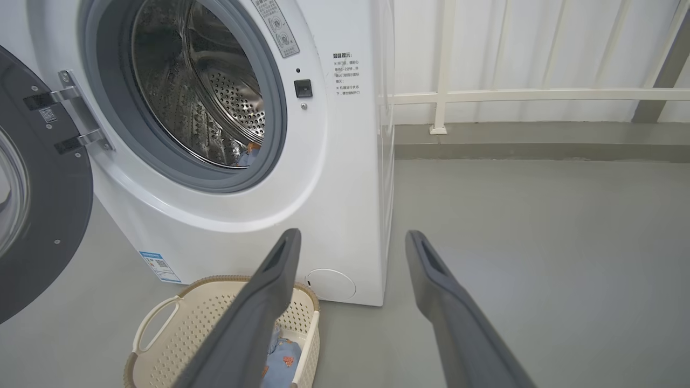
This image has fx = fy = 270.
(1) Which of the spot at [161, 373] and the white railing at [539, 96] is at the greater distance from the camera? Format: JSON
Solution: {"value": "white railing at [539, 96]"}
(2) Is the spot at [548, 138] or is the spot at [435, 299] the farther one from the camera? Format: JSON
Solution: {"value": "spot at [548, 138]"}
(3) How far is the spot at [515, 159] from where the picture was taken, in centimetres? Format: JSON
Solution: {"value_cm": 100.5}
